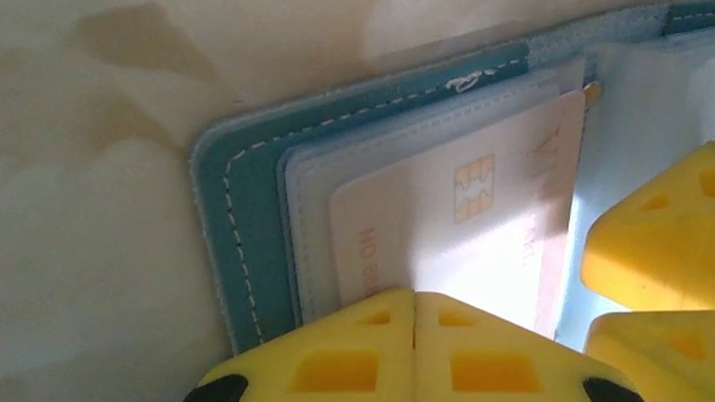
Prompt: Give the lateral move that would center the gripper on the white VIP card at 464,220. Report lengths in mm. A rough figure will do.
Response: right by 8

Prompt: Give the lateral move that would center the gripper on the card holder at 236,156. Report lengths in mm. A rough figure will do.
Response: left by 23

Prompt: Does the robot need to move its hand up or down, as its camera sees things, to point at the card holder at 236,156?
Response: up

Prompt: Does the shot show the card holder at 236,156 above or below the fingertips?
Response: above

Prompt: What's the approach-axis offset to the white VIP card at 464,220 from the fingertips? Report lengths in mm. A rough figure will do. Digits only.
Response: 7

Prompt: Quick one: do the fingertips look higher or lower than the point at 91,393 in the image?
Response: higher

